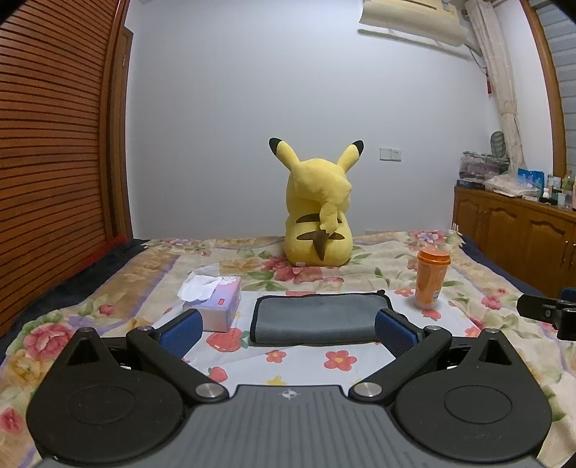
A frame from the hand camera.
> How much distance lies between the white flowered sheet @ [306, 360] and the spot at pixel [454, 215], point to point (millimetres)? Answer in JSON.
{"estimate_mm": 1980}
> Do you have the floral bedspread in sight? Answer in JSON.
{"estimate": true}
